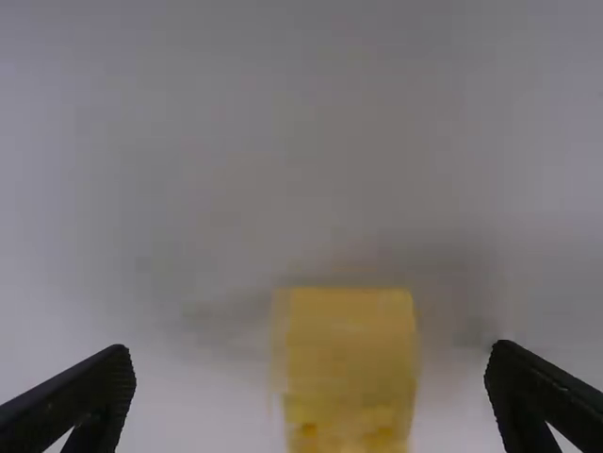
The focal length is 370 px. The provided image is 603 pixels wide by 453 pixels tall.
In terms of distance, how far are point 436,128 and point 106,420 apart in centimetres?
9.7

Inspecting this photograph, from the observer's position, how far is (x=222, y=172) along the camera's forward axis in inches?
3.32

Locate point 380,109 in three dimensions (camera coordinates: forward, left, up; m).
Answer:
(0.075, -0.014, 0.024)

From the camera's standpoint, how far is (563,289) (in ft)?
0.30

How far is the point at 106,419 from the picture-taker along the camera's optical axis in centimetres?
8.3

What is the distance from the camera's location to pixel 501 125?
0.07 meters

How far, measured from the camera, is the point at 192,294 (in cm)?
10.4

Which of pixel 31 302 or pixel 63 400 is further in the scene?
pixel 31 302

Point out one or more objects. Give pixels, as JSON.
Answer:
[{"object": "yellow block", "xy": [349, 368]}]

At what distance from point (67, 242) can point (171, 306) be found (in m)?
0.03

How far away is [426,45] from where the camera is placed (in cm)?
6.8

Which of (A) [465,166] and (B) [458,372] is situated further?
(B) [458,372]

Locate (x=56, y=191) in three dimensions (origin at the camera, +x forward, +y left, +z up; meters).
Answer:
(0.091, 0.063, 0.010)

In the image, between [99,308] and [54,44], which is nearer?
[54,44]

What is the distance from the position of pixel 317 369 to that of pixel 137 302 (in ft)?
0.19

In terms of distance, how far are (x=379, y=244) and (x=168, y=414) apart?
10.3 cm

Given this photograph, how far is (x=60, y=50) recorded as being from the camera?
0.244ft

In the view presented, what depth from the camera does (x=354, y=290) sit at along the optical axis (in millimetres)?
97
